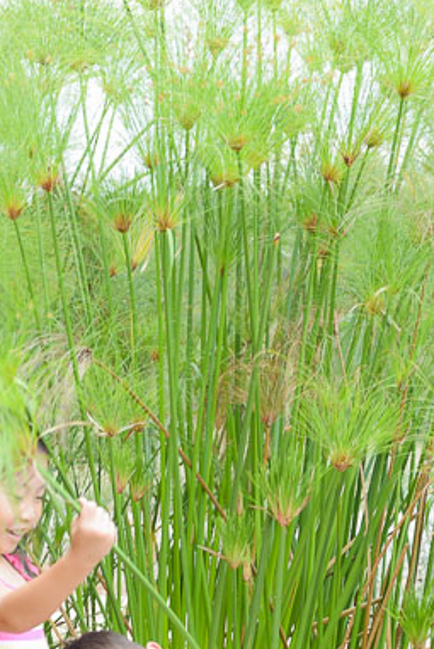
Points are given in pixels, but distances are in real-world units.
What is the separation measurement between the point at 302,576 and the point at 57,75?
0.99 metres

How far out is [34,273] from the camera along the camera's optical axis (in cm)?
243

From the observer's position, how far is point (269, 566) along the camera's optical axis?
7.84 feet

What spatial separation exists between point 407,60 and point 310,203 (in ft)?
0.97

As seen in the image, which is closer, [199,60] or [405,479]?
[199,60]

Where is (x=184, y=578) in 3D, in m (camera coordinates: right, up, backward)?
(-0.06, -0.46, -2.41)

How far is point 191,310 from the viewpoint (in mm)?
2422

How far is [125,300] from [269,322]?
1.05ft

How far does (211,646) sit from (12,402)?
2.71ft

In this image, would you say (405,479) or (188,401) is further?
(405,479)

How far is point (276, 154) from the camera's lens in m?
2.45

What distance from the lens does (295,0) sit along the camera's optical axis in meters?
2.61

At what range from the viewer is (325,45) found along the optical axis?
2520 millimetres

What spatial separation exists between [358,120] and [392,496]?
688mm

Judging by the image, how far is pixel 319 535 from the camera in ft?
8.02

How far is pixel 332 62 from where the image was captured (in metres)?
2.51

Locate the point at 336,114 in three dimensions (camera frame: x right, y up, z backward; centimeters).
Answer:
(21, 37, -244)

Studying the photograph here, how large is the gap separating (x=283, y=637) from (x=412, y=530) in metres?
0.42

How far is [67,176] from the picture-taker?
2.38 metres

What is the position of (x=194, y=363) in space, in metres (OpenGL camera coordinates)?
(-0.04, -0.07, -2.57)

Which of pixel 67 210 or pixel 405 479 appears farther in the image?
pixel 405 479
